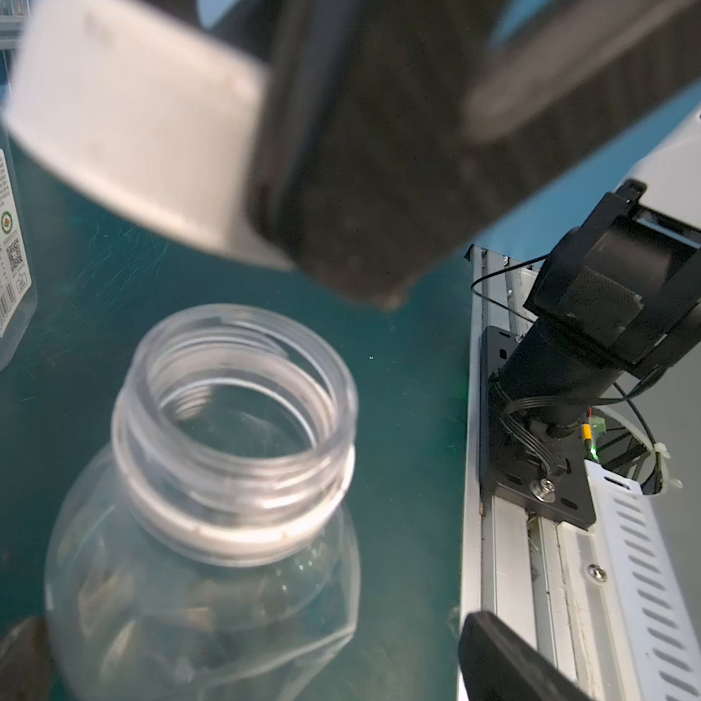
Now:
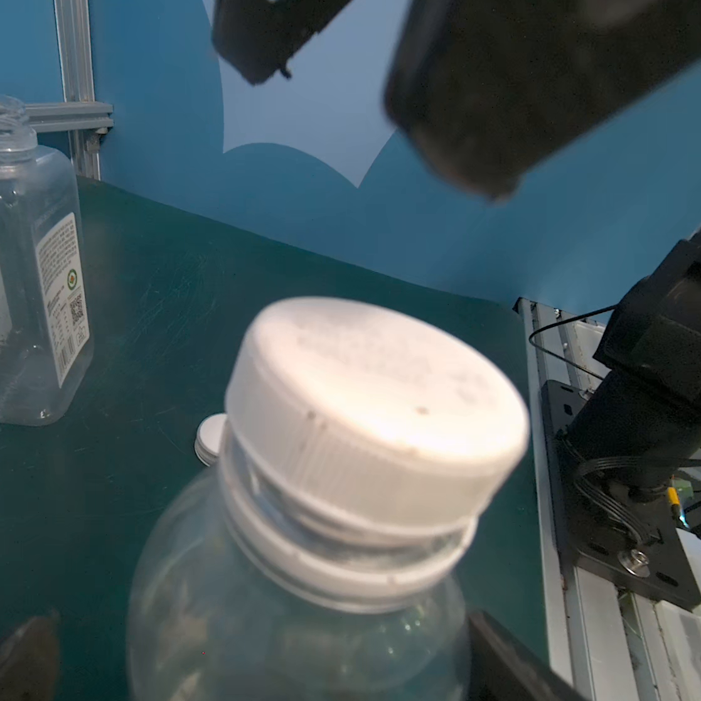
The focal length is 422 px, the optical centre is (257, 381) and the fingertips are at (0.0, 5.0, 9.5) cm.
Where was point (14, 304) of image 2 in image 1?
out of view
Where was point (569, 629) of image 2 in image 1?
[482, 548]
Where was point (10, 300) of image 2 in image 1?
out of view
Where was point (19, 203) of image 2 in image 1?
out of view
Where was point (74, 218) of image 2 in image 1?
[4, 155]
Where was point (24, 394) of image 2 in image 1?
out of view
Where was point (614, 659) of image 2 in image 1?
[517, 572]
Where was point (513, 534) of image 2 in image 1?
[441, 469]
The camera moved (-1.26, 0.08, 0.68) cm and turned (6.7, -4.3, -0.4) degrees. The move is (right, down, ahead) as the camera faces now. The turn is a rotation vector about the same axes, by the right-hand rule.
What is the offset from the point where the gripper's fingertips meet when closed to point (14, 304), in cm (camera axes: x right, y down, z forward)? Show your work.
Same point in image 1: out of view, so can't triangulate
Depth: about 21.0 cm
Right of the camera = (x - centre x) * depth / focal length = (14 - 257) * 21.0 / 422 = -12.1 cm
Down from the camera = (y - centre y) * depth / focal length = (304 - 381) * 21.0 / 422 = -3.8 cm
Offset = (right, down, depth) - fingertips = (-12.1, -3.8, 21.0) - (0.0, 5.0, 9.5) = (-12.1, -8.8, 11.5) cm
Would the fingertips close on that exact spot? no
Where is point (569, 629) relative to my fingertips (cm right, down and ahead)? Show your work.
Same point in image 1: (482, 548)
Lens distortion: small, but non-square pixels can throw off triangulation
Depth: about 21.5 cm
Right of the camera: about 16.0 cm
Down from the camera: about 11.7 cm
Offset = (right, down, depth) - fingertips = (16.0, 11.7, 21.5) - (0.0, 5.0, 9.5) = (16.0, 6.7, 12.0) cm
Would the fingertips close on that exact spot? no
